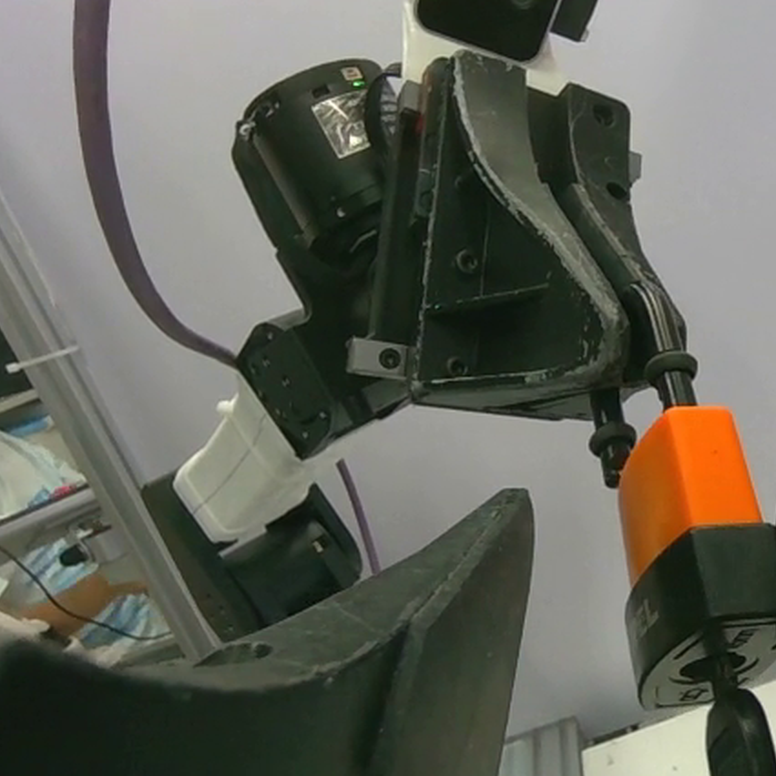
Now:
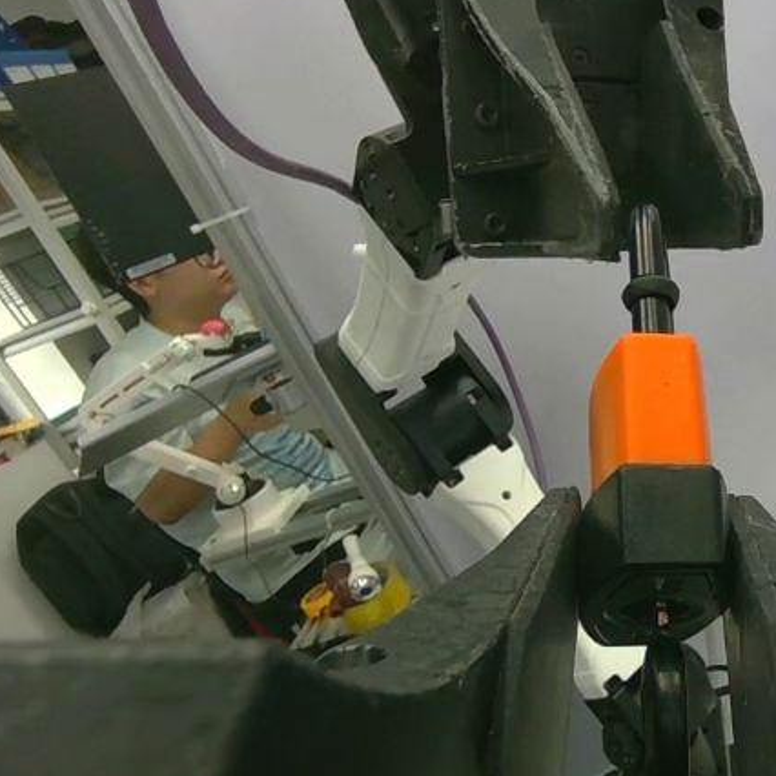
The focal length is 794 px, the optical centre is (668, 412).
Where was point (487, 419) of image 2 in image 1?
[333, 568]
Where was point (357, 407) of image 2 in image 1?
[188, 557]
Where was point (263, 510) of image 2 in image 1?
hidden
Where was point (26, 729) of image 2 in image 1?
on the gripper
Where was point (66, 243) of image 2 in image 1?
out of view
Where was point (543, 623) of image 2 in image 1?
on the gripper
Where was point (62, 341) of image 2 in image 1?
out of view
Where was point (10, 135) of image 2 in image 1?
out of view
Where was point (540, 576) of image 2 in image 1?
on the gripper
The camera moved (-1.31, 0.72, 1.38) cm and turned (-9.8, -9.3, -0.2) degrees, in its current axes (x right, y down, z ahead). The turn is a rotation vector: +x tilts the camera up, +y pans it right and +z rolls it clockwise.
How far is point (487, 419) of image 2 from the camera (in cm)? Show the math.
Same point in image 1: (333, 568)
Lens distortion: small
With the camera's turn undone = (333, 568) rotated by (9.8, 9.3, 0.2) degrees = (481, 425)
Parallax in x = 481 - 487 = -6 px, too small to triangulate
Depth by eye ≈ 57.3 cm
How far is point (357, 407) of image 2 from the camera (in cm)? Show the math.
Same point in image 1: (188, 557)
Lens distortion: small
With the camera's turn undone = (188, 557) rotated by (9.8, 9.3, 0.2) degrees = (355, 412)
Parallax in y = 412 - 407 = 5 px, too small to triangulate
Depth by eye ≈ 54.9 cm
